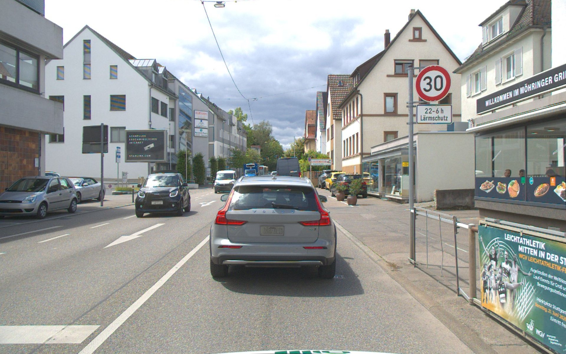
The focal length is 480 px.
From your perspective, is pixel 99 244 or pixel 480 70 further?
pixel 480 70

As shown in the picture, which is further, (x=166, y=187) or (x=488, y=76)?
(x=488, y=76)

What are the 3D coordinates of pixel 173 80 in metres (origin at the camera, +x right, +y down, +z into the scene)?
(-14.38, -11.22, 59.80)

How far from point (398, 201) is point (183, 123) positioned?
153ft

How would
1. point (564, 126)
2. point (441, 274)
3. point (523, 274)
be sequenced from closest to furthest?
1. point (523, 274)
2. point (441, 274)
3. point (564, 126)

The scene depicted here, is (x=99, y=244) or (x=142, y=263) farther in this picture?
(x=99, y=244)

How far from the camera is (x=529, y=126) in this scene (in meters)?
12.4

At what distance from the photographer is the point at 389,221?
15.0 metres

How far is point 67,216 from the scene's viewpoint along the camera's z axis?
59.8 feet

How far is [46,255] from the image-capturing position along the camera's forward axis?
9.08 m

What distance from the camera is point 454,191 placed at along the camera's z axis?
1910 cm

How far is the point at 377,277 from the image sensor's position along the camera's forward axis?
7280 millimetres

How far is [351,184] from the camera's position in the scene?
76.2ft

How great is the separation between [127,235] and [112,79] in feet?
140

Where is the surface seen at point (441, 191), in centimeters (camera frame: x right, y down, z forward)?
(616, 65, 1908)

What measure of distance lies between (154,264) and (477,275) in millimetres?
5150

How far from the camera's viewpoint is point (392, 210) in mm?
19157

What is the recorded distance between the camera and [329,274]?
695 cm

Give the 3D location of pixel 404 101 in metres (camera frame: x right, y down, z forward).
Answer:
(9.16, -5.42, 37.32)

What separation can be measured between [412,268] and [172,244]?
5.25m

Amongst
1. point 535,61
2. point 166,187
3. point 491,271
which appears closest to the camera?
point 491,271

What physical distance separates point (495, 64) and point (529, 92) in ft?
52.6

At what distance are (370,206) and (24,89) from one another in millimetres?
16788
